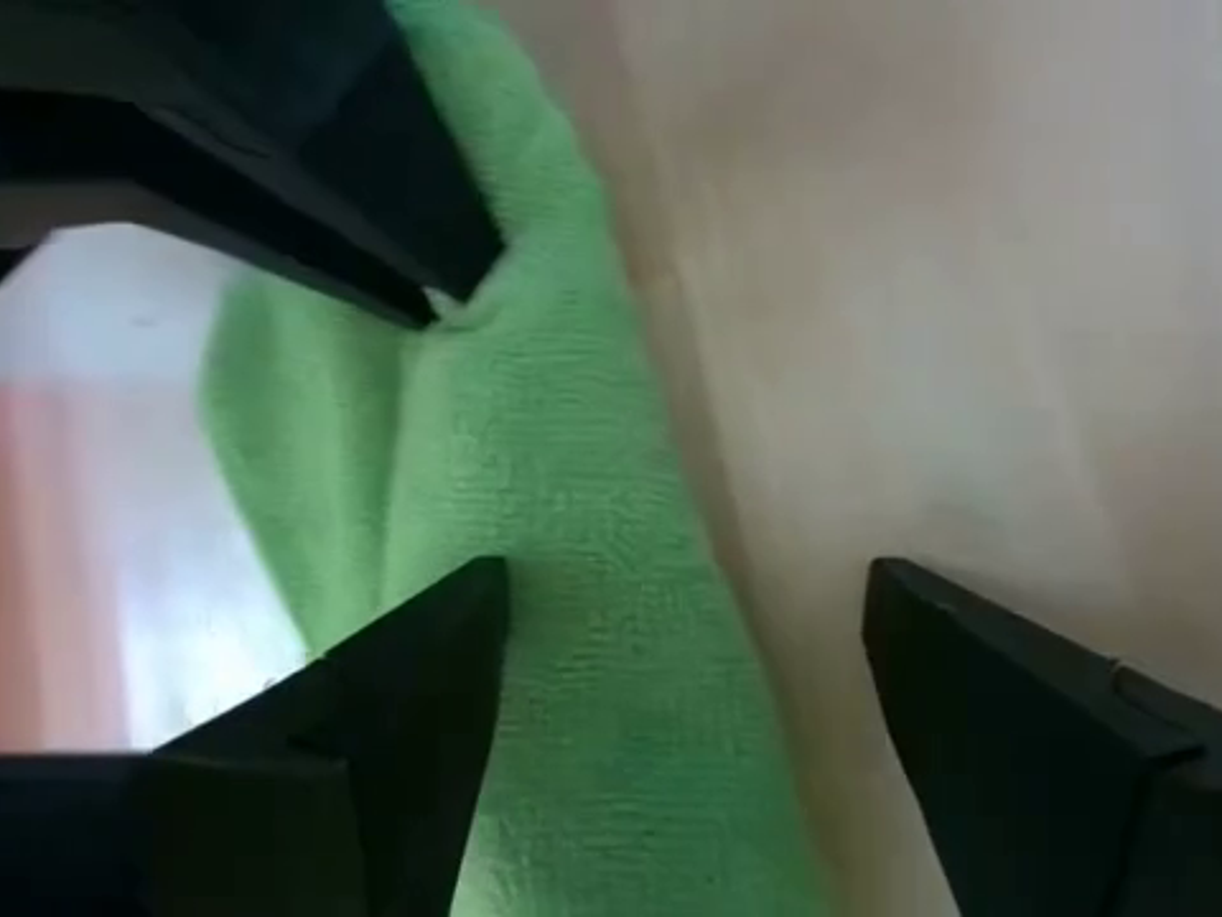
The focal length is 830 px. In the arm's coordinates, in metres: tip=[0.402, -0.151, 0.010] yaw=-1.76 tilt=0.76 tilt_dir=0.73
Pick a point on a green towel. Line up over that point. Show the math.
Green towel: pixel (451, 444)
Going straight down, the gripper lands at: (687, 609)
Error right in the picture ≈ -0.032 m
Error up in the picture ≈ 0.023 m
Picture right, in the arm's axes = (cos(yaw), sin(yaw)) = (cos(-1.76), sin(-1.76)) = (-0.188, -0.982)
Picture up, in the arm's axes = (-sin(yaw), cos(yaw)) = (0.982, -0.188)
Move = error right × picture right + error up × picture up = -0.032 × (-0.188, -0.982) + 0.023 × (0.982, -0.188) = (0.029, 0.027) m
New position = tip + move = (0.402, -0.151) + (0.029, 0.027) = (0.431, -0.124) m
Length of the move = √(0.029² + 0.027²) = 0.040 m
Lined up to begin with (within 0.02 m)? 0.040 ≥ 0.02, so no
